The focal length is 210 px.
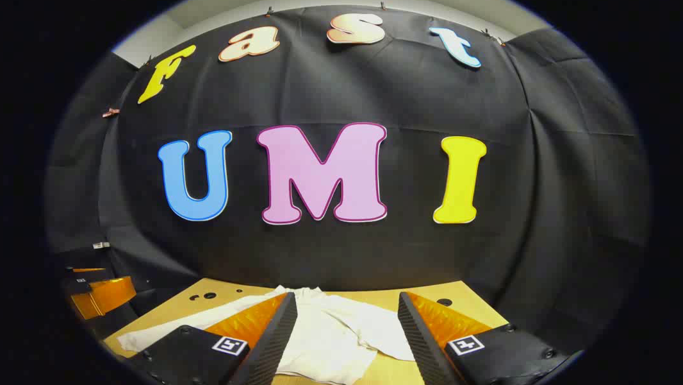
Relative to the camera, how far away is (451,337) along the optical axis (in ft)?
0.218

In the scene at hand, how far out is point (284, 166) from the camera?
0.549 meters

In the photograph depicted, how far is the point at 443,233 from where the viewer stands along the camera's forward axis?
1.998 ft

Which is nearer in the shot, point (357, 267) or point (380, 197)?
point (380, 197)

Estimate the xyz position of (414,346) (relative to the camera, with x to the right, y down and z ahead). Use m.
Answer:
(0.042, 0.098, 0.080)

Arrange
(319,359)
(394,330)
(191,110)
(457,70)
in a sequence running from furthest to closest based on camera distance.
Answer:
(457,70)
(191,110)
(394,330)
(319,359)

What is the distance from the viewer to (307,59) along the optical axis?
1.704 feet

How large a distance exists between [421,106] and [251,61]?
1.856 ft

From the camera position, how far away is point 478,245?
62.1 cm

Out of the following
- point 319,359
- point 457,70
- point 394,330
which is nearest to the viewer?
point 319,359

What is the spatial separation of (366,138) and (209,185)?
48.9cm

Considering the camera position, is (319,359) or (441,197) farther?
(441,197)

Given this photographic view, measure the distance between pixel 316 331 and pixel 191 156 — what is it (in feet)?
2.270

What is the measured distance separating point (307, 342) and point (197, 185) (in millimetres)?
598

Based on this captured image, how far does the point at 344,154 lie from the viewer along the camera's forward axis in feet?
1.830

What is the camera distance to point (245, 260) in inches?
25.11

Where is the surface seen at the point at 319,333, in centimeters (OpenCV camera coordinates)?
(-6.0, 42.1, 42.0)

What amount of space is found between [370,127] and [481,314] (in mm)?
743

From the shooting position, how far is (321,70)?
0.530 m

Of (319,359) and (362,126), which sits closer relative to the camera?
(319,359)

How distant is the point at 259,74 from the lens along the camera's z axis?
0.501m

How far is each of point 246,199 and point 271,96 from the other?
0.354 meters

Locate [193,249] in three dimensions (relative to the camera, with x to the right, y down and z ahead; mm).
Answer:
(-570, 237, 611)
